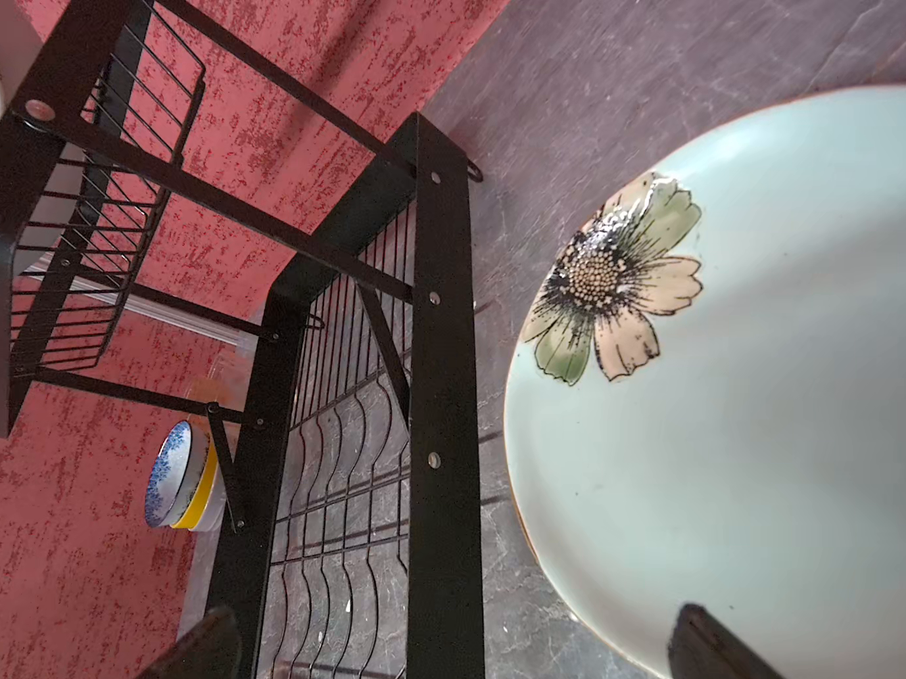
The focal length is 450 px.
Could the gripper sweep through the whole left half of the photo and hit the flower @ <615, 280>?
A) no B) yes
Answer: A
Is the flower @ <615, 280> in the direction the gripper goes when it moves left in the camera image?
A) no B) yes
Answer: A
